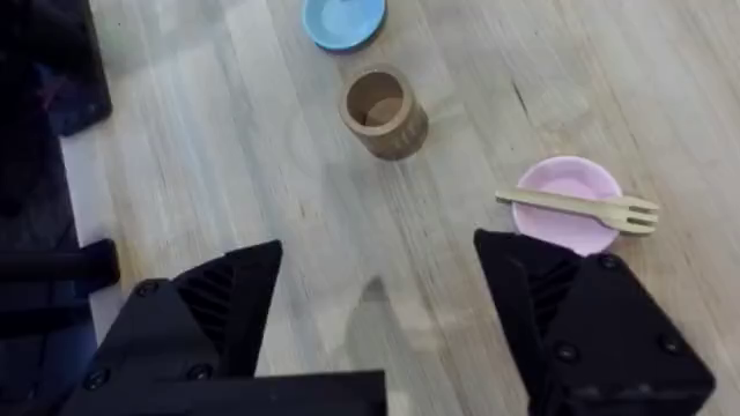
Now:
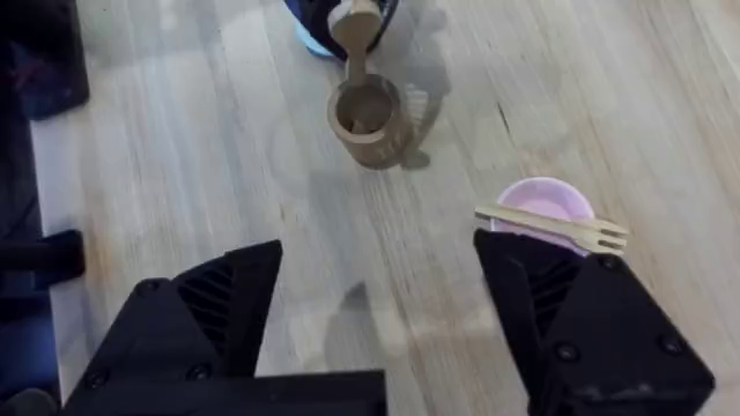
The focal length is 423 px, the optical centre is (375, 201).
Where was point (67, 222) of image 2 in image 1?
[100, 232]
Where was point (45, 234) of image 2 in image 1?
[81, 244]
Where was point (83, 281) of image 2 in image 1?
[119, 288]
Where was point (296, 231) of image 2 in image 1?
[317, 227]
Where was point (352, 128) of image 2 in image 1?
[364, 121]
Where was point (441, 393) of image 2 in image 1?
[471, 382]
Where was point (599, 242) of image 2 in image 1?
[628, 219]
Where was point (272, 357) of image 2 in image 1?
[301, 353]
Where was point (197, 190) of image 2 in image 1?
[218, 192]
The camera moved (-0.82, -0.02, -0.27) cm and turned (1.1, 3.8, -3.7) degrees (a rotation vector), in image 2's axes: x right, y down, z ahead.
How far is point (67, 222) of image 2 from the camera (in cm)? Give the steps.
Same point in image 1: (100, 232)
Lens distortion: small
Without the rotation = (100, 232) rotated by (-1.1, -3.8, 3.7) degrees = (56, 222)
Shift in x = 56 - 67 = -11 px
Pixels from centre = 56 - 375 = -319 px
Depth = (focal length × move right - pixels from centre × move ahead) / shift = (423 × (-0.82) - (-319) × (-0.27)) / (-11) = (-346.86 - 86.13) / (-11) = -432.99 / (-11) = 39.4 cm
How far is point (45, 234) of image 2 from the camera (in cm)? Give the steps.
Same point in image 1: (81, 244)
Lens distortion: small
Without the rotation = (81, 244) rotated by (-1.1, -3.8, 3.7) degrees = (34, 234)
Shift in x = 34 - 45 = -11 px
Pixels from centre = 34 - 375 = -341 px
Depth = (focal length × move right - pixels from centre × move ahead) / shift = (423 × (-0.82) - (-341) × (-0.27)) / (-11) = (-346.86 - 92.07) / (-11) = -438.93 / (-11) = 39.9 cm
